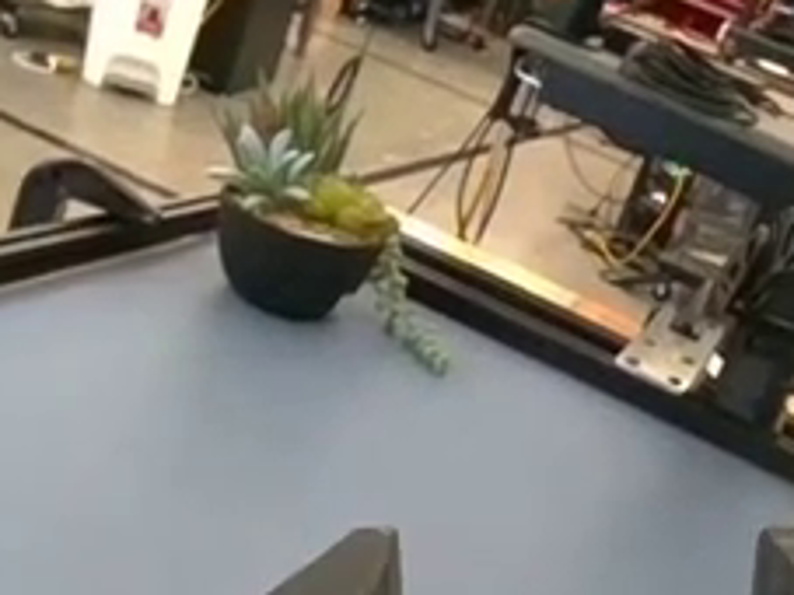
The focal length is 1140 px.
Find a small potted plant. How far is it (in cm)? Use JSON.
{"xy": [309, 229], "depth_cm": 63.7}
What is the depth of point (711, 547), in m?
0.593
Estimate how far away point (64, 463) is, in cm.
46.0
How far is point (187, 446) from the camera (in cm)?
50.5
